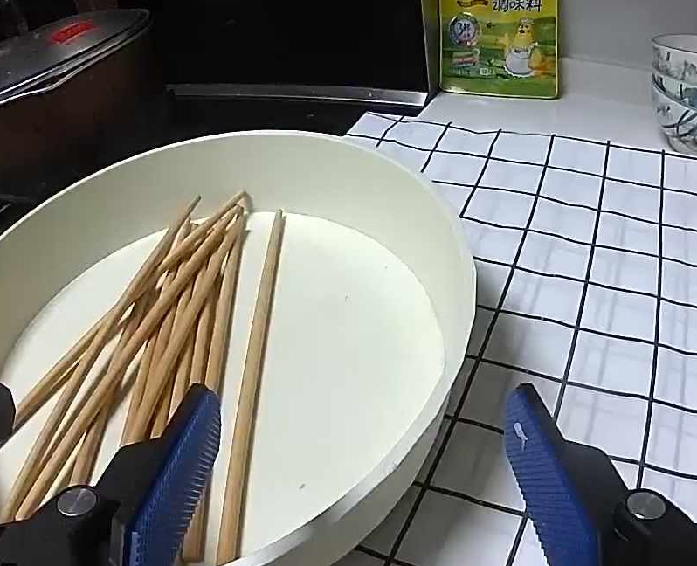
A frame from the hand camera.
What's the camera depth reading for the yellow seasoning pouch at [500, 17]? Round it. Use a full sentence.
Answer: The range from the camera to the yellow seasoning pouch at [500, 17] is 48 centimetres.
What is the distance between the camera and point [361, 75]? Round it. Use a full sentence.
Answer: In camera coordinates, point [361, 75] has a depth of 54 centimetres.
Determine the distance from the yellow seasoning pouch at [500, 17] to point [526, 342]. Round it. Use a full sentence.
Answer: From the yellow seasoning pouch at [500, 17] to point [526, 342] it is 37 centimetres.
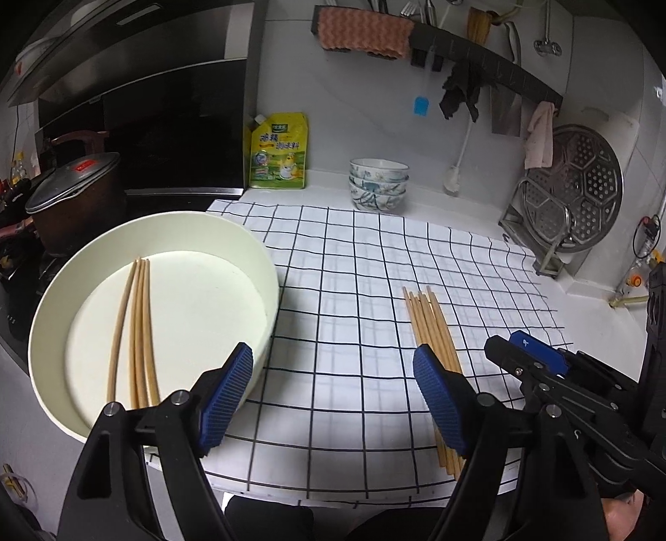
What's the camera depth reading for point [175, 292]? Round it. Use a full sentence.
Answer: The range from the camera to point [175, 292] is 26 centimetres.
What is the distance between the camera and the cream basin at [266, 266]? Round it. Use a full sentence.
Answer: In camera coordinates, the cream basin at [266, 266] has a depth of 24 centimetres.
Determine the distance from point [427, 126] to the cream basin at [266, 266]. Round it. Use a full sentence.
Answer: From point [427, 126] to the cream basin at [266, 266] it is 48 centimetres.
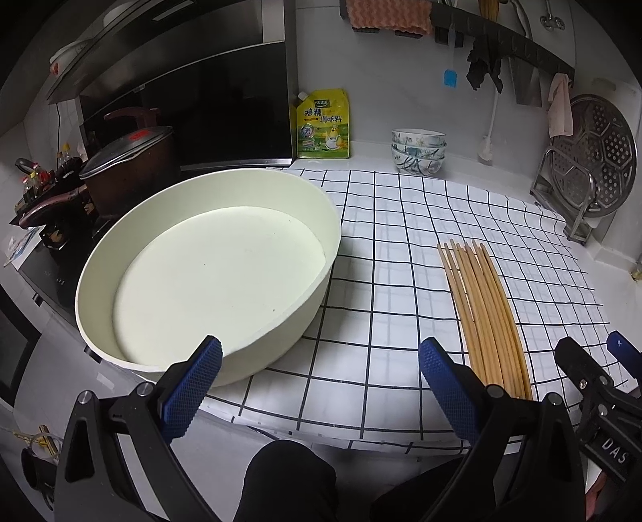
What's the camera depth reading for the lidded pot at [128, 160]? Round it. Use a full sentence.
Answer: The range from the camera to the lidded pot at [128, 160] is 24 centimetres.
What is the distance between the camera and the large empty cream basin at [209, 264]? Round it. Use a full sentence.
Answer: In camera coordinates, the large empty cream basin at [209, 264] has a depth of 26 centimetres.
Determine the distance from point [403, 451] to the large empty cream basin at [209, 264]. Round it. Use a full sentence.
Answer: From point [403, 451] to the large empty cream basin at [209, 264] it is 27 centimetres.
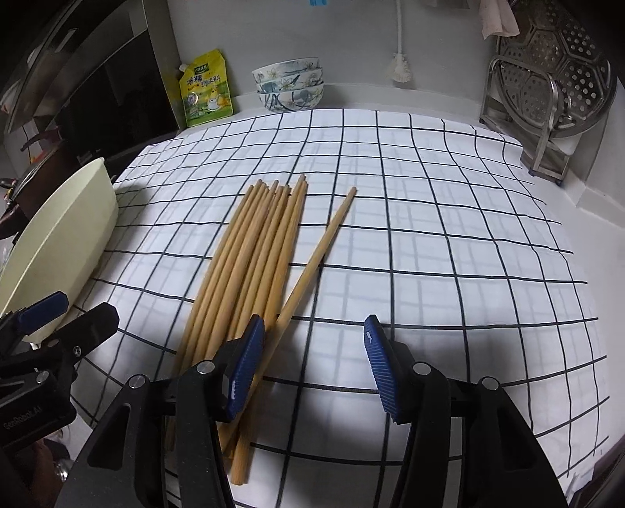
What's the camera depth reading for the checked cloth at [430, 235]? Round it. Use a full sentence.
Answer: The range from the camera to the checked cloth at [430, 235] is 17 centimetres.
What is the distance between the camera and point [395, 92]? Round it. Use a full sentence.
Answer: In camera coordinates, point [395, 92] has a depth of 36 centimetres.
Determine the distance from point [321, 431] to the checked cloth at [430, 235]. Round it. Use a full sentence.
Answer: From point [321, 431] to the checked cloth at [430, 235] it is 15 centimetres.
